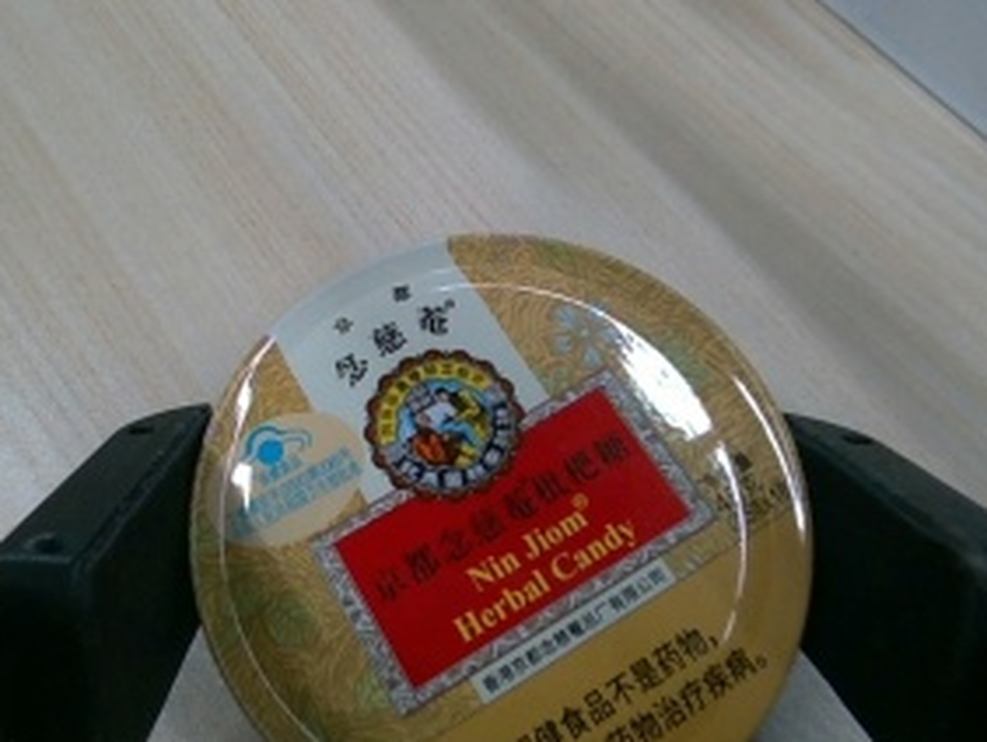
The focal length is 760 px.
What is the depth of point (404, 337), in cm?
7.9
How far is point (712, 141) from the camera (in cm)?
12.8
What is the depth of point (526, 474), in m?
0.07
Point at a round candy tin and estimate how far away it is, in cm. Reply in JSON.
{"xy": [505, 547], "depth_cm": 7.2}
